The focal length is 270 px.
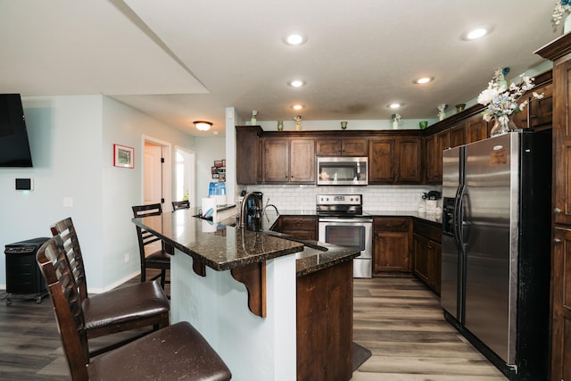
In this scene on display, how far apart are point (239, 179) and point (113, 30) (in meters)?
2.42

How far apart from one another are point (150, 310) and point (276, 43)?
201cm

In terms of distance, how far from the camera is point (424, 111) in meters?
3.99

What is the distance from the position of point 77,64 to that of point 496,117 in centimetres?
369

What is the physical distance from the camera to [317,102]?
11.7ft

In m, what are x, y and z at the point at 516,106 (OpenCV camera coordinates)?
(1.67, -0.61, 1.94)

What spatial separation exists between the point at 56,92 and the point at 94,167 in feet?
3.20

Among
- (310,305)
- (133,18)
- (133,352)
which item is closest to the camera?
(133,352)

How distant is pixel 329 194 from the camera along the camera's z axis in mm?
4480

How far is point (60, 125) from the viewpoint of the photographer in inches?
132

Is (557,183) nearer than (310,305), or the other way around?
(310,305)

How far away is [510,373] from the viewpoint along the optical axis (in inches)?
70.2

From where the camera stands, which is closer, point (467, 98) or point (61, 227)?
point (61, 227)

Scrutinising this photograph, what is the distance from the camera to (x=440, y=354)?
80.7 inches

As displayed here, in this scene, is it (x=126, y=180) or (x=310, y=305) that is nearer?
(x=310, y=305)

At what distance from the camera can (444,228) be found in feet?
8.48

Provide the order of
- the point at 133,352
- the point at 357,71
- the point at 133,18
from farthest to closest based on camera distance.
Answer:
the point at 357,71
the point at 133,18
the point at 133,352

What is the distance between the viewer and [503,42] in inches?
82.6

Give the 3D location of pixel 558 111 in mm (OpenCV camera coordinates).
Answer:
(1607, -467, 1574)

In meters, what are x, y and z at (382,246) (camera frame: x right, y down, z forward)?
(1.39, 0.80, 3.84)

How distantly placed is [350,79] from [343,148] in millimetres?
1527

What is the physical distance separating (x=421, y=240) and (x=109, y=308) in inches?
135

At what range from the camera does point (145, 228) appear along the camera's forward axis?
144 cm
